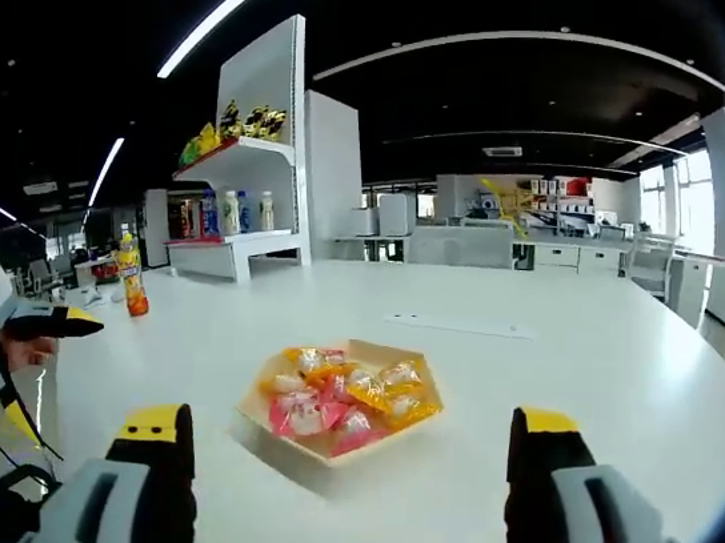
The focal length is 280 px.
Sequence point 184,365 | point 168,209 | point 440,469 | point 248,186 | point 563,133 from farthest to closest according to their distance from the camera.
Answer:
1. point 168,209
2. point 563,133
3. point 248,186
4. point 184,365
5. point 440,469

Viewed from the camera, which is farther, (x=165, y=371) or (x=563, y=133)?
(x=563, y=133)

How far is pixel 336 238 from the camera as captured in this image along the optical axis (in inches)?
118.03

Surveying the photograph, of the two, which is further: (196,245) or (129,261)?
(196,245)

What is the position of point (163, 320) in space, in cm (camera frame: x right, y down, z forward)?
(-48.6, 11.8, 55.4)

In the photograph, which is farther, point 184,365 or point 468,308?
point 468,308

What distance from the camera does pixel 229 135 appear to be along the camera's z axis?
2.982 feet

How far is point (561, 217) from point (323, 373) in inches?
327.53

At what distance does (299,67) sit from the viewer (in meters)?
1.060

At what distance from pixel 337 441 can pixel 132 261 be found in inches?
27.59

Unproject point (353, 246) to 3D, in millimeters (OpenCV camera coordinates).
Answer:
(-105, -304, 3456)

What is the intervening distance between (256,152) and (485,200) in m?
7.222

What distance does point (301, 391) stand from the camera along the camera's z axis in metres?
0.265

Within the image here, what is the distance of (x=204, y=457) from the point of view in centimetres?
18.8

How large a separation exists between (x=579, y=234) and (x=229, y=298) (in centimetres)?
824.6

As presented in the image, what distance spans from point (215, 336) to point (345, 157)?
3280 millimetres

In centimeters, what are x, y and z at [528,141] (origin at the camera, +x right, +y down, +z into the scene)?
(351.0, -273.1, 469.7)

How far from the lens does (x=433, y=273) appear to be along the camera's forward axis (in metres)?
0.969

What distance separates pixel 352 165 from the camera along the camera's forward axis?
3483 mm

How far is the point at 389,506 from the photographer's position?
15.2 cm

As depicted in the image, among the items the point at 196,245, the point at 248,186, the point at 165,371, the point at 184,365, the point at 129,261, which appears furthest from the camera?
the point at 248,186

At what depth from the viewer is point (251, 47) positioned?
115.4cm

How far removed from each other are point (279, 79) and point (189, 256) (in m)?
0.954
